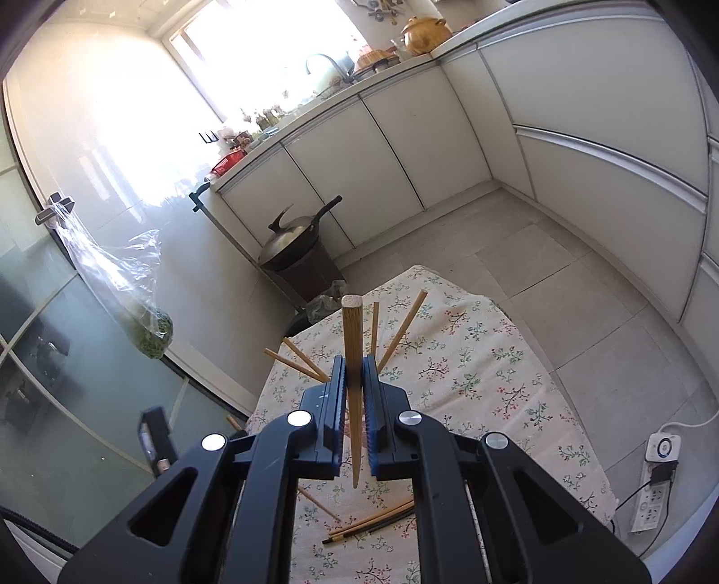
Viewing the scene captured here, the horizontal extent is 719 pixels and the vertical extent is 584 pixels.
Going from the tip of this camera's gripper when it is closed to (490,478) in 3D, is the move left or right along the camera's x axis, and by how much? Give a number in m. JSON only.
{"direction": "right", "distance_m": 0.034}

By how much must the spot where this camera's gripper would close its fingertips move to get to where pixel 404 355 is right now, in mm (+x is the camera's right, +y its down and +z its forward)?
(93, 73, 382)

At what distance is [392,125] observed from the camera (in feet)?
3.394

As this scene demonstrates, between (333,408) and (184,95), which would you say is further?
(184,95)

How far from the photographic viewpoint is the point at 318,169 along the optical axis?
1.145 metres

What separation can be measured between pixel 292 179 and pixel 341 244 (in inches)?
16.16

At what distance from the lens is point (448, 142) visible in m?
1.077

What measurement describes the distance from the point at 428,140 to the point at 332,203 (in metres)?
0.575

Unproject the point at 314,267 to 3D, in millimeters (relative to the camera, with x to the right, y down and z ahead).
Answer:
(-167, -123, 1154)

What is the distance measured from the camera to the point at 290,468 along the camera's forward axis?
0.201ft

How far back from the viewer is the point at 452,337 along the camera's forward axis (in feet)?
1.578

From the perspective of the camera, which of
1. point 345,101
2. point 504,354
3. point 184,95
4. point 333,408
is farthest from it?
point 184,95

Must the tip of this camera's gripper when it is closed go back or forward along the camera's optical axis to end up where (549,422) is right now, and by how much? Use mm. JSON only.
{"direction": "forward", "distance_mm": 144}

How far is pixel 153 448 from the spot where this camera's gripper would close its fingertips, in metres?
0.260

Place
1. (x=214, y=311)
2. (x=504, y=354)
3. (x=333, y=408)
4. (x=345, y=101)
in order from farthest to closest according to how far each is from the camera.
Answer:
(x=345, y=101)
(x=214, y=311)
(x=504, y=354)
(x=333, y=408)

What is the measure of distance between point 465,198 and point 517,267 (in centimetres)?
58.0

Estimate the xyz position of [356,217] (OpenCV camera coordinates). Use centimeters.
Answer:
(0.9, -38.4, 130.2)

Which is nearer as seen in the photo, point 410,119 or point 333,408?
point 333,408

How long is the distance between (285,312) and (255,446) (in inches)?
50.22

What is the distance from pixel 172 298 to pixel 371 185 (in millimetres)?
954

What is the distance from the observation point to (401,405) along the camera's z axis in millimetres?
88

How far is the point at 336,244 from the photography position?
1384mm

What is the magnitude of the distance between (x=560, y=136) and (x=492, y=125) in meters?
0.422

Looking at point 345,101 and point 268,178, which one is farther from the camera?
point 268,178

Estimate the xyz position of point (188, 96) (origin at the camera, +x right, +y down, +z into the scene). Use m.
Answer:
(-1.060, -1.276, 1.169)

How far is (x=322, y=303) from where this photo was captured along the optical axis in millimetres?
1035

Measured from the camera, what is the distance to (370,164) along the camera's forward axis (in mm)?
1144
